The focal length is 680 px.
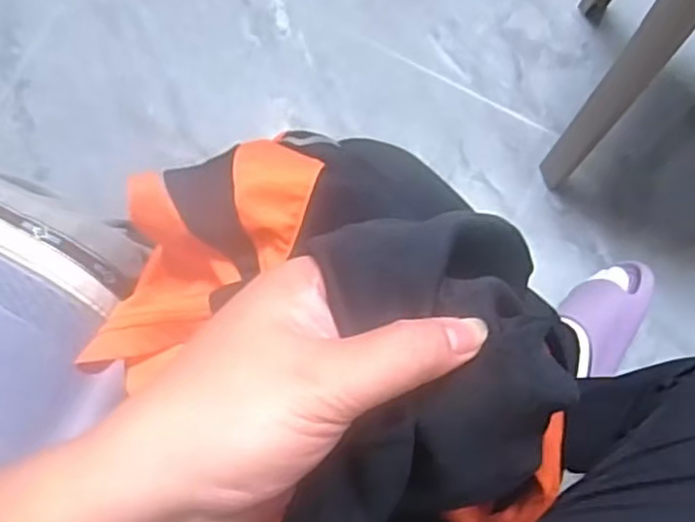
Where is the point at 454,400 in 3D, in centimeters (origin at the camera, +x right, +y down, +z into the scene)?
(3.7, 4.8, 22.9)

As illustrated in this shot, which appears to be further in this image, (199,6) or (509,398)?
(199,6)

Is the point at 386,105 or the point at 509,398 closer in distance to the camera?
the point at 509,398

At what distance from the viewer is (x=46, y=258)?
1.775 ft

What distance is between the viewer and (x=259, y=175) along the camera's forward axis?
16.18 inches

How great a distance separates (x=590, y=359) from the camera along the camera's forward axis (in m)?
0.788

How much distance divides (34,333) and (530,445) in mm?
400

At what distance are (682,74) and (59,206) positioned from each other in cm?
92.2

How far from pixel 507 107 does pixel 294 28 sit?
0.325 m

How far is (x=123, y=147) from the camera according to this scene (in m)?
1.001

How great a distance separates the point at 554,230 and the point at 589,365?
22.7 cm

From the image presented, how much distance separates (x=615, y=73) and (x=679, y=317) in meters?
0.376

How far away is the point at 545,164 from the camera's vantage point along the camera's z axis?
37.40 inches

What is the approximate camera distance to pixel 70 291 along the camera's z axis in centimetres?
54.1

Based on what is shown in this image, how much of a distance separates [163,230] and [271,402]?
24.9 cm

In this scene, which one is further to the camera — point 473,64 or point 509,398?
point 473,64

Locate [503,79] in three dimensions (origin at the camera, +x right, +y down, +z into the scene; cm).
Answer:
(23.2, -26.0, 100.4)

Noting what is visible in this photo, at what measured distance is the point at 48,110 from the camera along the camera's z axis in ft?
3.326

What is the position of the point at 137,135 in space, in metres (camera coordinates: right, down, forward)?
(-0.279, -0.167, 1.006)

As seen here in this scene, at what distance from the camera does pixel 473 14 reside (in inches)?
40.88

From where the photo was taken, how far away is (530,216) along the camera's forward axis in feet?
3.138
